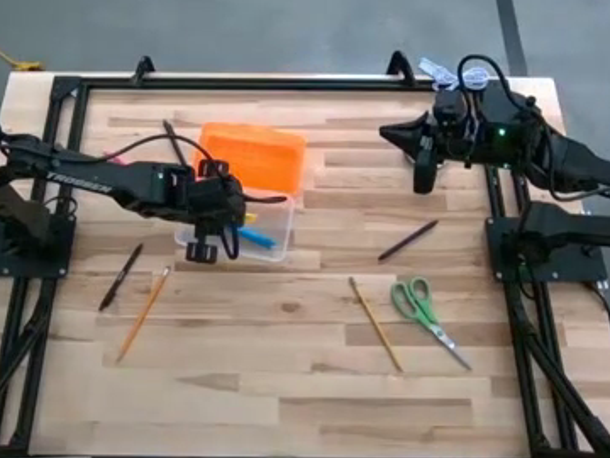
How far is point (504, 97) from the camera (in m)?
0.726
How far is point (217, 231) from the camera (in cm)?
95.1
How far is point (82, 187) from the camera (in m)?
0.741
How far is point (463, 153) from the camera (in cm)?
79.9
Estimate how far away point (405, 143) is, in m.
0.847
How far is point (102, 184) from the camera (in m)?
0.736
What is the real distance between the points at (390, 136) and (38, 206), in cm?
59.5
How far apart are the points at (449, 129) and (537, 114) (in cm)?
11.3
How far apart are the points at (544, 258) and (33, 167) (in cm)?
82.6
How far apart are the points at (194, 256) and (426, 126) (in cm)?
44.3
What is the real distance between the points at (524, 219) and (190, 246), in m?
0.579
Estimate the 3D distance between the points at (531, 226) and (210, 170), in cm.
55.3
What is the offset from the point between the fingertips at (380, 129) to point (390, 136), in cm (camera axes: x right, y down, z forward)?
1.4, 1.2, -1.2
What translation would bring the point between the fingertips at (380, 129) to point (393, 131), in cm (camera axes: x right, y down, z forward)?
1.7, 0.4, -2.1
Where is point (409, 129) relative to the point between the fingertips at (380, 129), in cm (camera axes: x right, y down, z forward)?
4.2, 0.1, -1.7
